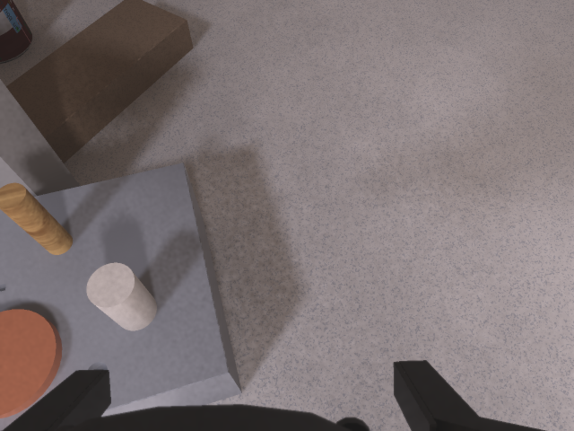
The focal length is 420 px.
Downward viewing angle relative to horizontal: 60 degrees
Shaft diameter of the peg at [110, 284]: 2 cm
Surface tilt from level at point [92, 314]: 0 degrees
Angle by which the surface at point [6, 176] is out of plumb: 0 degrees
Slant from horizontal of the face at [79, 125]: 90 degrees
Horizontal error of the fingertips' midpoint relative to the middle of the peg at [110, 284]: 9 cm
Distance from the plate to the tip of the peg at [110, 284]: 4 cm
